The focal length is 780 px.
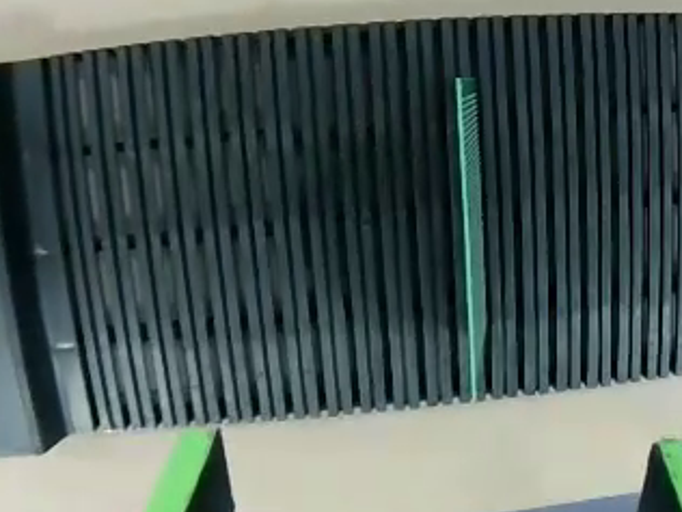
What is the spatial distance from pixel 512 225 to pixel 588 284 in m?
0.047

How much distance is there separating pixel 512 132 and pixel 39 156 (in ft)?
0.698

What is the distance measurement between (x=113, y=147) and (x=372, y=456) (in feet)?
0.651

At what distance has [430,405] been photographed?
38.3 cm

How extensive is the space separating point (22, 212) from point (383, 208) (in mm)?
163

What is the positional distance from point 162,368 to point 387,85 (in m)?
0.165

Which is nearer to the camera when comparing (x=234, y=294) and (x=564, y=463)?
(x=234, y=294)

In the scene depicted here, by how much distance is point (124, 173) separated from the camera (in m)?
0.335

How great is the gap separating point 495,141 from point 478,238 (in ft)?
0.145

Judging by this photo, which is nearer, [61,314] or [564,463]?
[61,314]

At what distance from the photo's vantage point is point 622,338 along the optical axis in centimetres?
35.3

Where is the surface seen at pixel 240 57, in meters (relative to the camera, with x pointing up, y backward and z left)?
(0.085, -0.324, 0.044)

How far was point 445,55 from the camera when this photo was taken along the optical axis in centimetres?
32.5

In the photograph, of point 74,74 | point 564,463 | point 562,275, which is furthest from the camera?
point 564,463

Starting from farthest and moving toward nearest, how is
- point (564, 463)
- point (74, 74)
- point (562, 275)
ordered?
1. point (564, 463)
2. point (562, 275)
3. point (74, 74)

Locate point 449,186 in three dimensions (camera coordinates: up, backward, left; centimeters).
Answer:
(3.1, -33.9, -4.8)

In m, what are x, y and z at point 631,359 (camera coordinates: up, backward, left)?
(-0.051, -0.356, -0.141)

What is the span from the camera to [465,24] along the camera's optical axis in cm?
32.4

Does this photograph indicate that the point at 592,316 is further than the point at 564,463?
No

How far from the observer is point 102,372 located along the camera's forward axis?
356mm

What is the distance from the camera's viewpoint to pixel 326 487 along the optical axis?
15.44 inches

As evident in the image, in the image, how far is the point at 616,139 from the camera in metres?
0.335

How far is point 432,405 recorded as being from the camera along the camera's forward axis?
38.4cm
